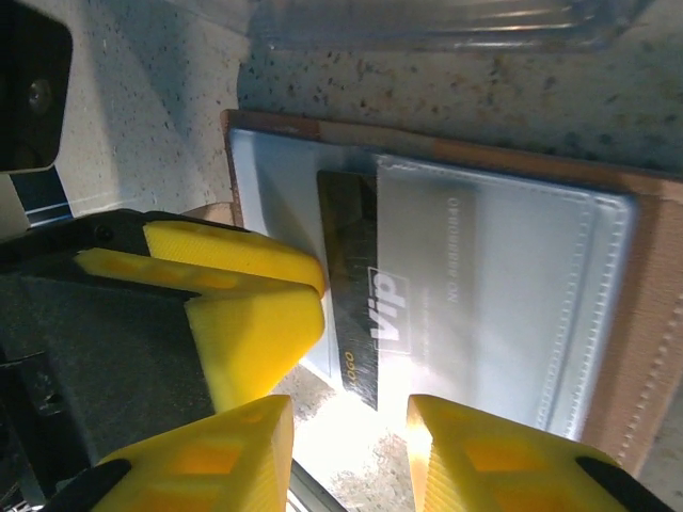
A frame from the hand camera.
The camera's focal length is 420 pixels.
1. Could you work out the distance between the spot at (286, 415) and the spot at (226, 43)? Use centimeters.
Roughly 13.7 centimeters.
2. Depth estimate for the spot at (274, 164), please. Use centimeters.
Estimated at 14.5 centimeters.
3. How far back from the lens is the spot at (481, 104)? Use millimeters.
93 millimeters from the camera.
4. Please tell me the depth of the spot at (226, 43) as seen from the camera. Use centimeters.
I'd say 15.5 centimeters.
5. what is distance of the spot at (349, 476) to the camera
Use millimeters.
I'd say 209 millimeters.
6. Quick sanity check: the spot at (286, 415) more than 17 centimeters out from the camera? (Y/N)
N
